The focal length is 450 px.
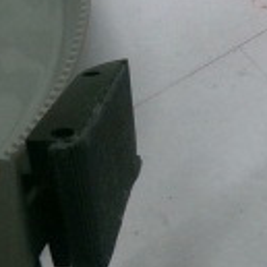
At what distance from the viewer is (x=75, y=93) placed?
100 millimetres

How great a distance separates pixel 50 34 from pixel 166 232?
0.314 feet

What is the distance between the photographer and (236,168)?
5.92 inches

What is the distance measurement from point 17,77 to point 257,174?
0.098m

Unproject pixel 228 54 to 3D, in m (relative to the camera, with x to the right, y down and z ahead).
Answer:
(0.038, -0.031, 0.174)

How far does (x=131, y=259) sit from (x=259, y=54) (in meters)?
0.090

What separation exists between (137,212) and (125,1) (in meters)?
0.094

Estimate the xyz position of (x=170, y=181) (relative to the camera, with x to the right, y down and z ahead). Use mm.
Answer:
(13, 16, 154)

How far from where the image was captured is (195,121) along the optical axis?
163 millimetres

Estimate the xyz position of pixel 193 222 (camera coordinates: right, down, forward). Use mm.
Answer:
(20, 29, 145)

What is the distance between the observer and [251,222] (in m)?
0.141

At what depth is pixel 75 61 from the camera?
14.1cm

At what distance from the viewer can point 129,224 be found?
15.0cm

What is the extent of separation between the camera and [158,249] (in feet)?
0.470

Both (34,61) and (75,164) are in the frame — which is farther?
(34,61)

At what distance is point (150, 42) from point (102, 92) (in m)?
0.091

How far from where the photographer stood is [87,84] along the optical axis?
0.103m

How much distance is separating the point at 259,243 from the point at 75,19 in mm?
108

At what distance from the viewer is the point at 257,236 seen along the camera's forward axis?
0.453ft
